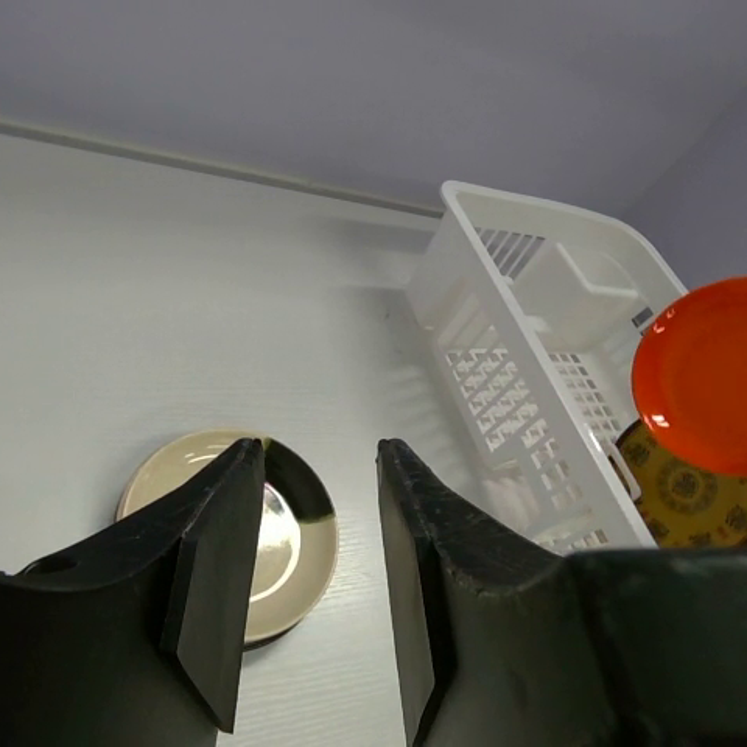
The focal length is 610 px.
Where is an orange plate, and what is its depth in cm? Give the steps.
Pixel: (733, 369)
Edges: (733, 279), (733, 473)
Span in the image = 473 − 279 = 194 px
Actual span ≈ 14.2 cm
Distance = focal length × actual span / span in the image = 610 × 14.2 / 194 = 44.6 cm
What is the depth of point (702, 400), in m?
0.46
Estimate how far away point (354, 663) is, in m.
0.43
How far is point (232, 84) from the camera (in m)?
0.65
